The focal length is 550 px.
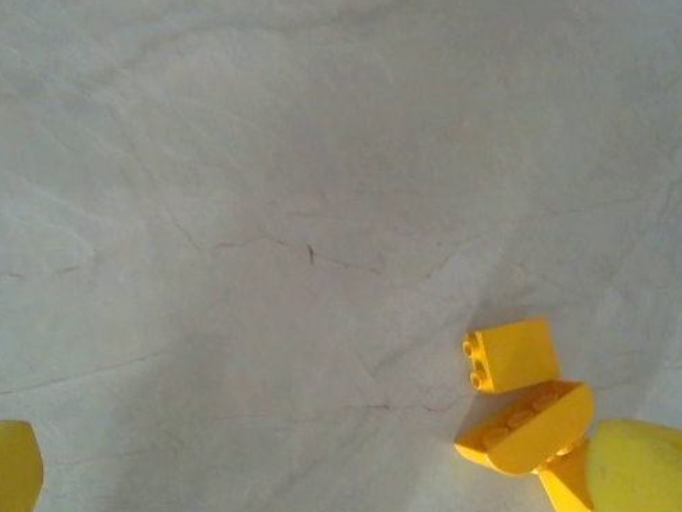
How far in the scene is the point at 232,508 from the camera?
24.7cm

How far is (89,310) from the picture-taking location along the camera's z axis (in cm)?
24.6

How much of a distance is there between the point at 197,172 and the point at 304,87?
0.076 m

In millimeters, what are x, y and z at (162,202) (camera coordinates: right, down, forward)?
(-87, -26, 263)

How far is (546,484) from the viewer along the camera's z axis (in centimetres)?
28.3

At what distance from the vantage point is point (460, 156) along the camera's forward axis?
310mm

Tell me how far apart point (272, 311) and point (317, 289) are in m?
0.025

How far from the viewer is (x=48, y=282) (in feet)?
0.797

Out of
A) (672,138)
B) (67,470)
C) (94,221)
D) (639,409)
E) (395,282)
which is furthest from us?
(672,138)

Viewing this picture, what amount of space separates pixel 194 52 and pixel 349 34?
8.7cm

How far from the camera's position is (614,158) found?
1.108ft

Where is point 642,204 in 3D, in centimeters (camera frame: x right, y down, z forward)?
(18.0, -3.1, 33.7)

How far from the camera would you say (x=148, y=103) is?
0.270 metres

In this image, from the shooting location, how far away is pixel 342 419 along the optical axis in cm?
26.7

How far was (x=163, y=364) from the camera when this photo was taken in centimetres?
25.0

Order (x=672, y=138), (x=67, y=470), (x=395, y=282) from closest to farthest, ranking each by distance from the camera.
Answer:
1. (x=67, y=470)
2. (x=395, y=282)
3. (x=672, y=138)

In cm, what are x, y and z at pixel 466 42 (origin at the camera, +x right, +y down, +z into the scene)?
(7.4, -12.7, 32.5)

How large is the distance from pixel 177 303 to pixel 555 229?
8.34 inches

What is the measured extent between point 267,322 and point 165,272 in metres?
0.054

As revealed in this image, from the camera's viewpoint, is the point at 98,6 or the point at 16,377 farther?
the point at 98,6

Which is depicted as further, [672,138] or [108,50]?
[672,138]

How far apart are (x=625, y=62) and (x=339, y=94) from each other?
19.3 cm
